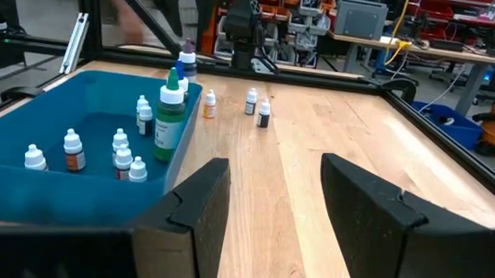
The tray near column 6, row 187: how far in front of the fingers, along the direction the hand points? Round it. 4 in.
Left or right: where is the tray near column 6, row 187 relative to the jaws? Left.
